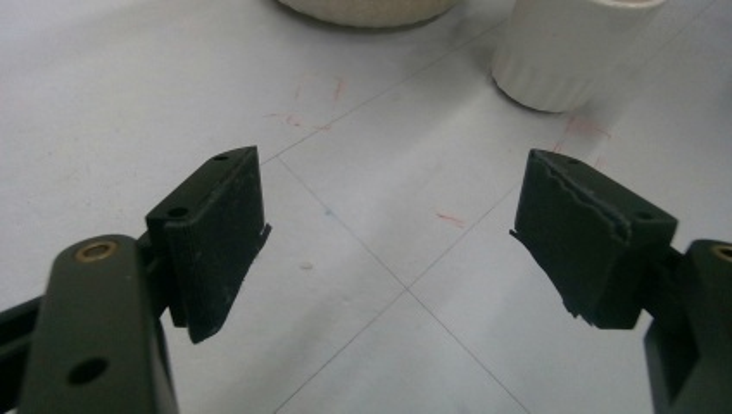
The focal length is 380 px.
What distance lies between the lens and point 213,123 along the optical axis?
198mm

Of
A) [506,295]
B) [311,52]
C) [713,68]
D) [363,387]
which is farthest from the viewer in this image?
[713,68]

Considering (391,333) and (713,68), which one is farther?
(713,68)

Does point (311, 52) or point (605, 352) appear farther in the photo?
point (311, 52)

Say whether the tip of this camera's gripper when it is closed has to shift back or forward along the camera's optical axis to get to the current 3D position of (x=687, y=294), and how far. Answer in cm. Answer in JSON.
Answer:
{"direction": "back", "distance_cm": 4.5}

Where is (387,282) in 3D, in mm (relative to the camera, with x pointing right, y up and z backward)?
(9, -32, -159)

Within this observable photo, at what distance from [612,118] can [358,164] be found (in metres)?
0.16

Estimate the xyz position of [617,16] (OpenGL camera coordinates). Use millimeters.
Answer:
(112, 85, -165)

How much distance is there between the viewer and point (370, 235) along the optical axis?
0.557 ft

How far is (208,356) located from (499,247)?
5.10 inches

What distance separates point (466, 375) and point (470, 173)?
0.321ft

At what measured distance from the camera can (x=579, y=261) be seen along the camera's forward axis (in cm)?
8.2

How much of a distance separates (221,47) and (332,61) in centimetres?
6.9

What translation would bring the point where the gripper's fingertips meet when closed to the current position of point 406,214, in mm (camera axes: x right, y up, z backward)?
(14, -8, -70)

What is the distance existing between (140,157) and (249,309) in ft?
0.32

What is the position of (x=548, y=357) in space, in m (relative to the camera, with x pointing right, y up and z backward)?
(0.072, -0.059, -0.147)

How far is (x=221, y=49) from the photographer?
23.0 centimetres

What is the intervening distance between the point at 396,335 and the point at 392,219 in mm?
53

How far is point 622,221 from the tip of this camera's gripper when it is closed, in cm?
5.8

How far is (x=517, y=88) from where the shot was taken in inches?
8.36

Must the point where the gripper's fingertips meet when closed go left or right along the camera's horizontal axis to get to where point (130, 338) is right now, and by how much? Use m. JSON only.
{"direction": "left", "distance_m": 0.039}

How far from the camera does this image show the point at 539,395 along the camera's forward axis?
0.14 meters

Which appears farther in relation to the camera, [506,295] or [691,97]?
[691,97]

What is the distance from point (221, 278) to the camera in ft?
0.28

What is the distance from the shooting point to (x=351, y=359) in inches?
5.53

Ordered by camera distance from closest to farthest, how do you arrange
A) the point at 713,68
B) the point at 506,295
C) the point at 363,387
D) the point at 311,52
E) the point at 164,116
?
the point at 363,387, the point at 506,295, the point at 164,116, the point at 311,52, the point at 713,68

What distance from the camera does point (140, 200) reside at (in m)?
0.17
